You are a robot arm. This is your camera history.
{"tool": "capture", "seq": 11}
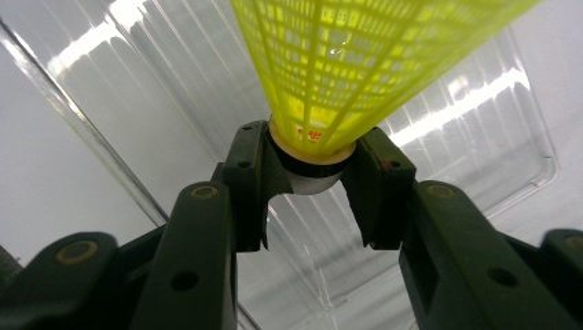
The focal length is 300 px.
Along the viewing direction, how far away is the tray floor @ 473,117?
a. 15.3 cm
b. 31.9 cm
a.
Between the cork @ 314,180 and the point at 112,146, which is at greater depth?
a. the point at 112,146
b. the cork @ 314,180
a.
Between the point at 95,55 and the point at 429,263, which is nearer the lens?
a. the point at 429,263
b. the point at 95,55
a.
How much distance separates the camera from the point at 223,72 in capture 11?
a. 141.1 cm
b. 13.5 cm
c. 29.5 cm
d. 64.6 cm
b.
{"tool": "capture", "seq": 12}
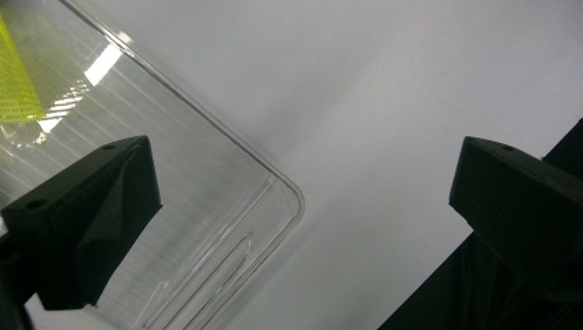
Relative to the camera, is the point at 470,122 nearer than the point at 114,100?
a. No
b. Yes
a.
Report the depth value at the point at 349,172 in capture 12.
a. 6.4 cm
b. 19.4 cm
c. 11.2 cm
b.
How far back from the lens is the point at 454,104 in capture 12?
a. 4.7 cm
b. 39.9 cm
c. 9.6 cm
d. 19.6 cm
d.
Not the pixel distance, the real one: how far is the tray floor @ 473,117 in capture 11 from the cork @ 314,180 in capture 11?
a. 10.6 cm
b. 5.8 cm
a.
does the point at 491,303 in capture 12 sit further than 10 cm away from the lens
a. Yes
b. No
a.
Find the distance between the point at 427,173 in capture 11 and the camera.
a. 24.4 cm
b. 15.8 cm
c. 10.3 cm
b.
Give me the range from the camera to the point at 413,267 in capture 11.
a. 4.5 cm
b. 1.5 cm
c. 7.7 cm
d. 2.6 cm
c.
